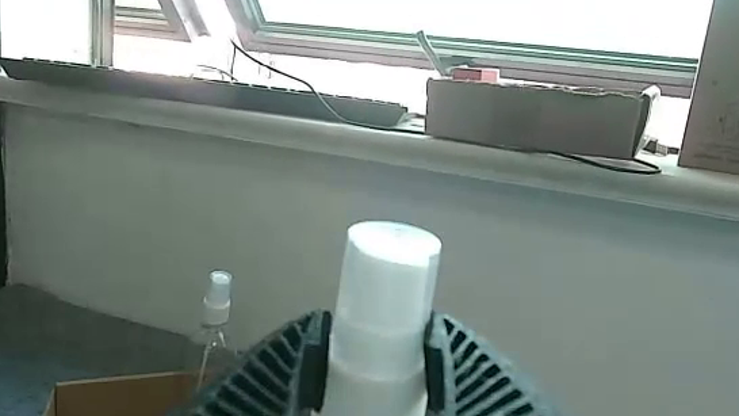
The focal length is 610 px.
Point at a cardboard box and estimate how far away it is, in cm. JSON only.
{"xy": [508, 115], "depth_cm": 49.9}
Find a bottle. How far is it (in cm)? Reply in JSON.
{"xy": [210, 358], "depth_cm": 50.8}
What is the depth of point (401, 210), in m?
0.584
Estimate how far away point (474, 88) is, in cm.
50.7
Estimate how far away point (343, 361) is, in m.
0.122
